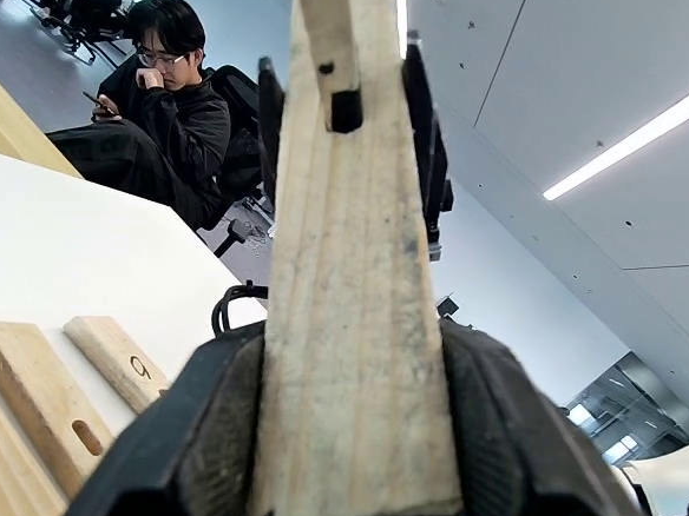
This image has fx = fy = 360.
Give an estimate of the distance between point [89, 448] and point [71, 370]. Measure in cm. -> About 8.5 cm, straight-line.
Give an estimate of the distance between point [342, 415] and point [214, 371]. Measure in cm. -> About 2.8 cm, straight-line.
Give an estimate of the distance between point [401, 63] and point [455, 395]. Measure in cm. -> About 10.8 cm, straight-line.
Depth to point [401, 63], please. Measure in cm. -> That's 12.6 cm.
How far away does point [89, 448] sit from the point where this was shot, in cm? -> It's 22.9 cm away.
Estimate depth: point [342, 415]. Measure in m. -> 0.073 m from the camera.
